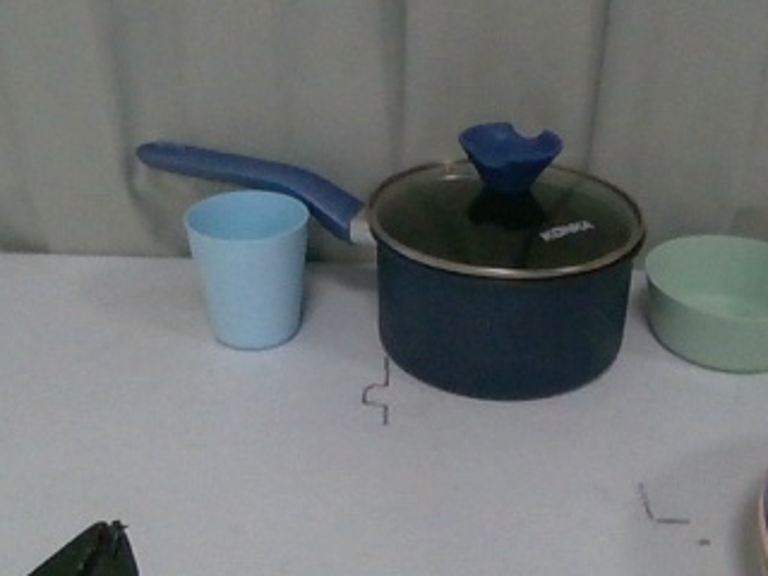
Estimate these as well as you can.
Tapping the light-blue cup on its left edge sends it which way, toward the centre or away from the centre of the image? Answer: toward the centre
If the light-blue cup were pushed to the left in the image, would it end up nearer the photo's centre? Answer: no
